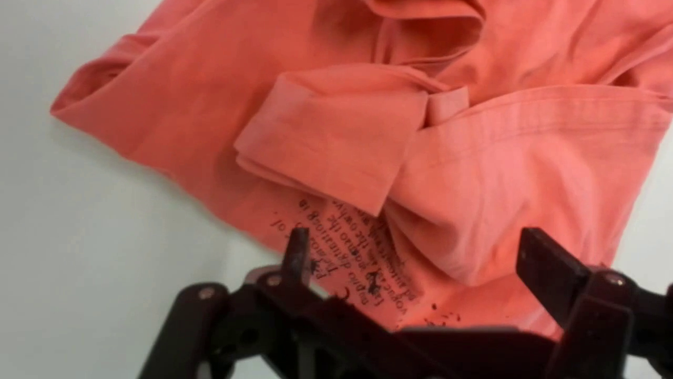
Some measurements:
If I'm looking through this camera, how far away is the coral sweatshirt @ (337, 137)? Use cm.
20 cm.
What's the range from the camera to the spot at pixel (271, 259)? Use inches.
10 in.
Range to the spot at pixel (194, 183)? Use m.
0.22 m.
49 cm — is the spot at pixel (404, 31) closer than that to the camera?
Yes.
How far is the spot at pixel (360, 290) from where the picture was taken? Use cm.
25 cm.
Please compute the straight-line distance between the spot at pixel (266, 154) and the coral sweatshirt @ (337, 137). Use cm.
4 cm.
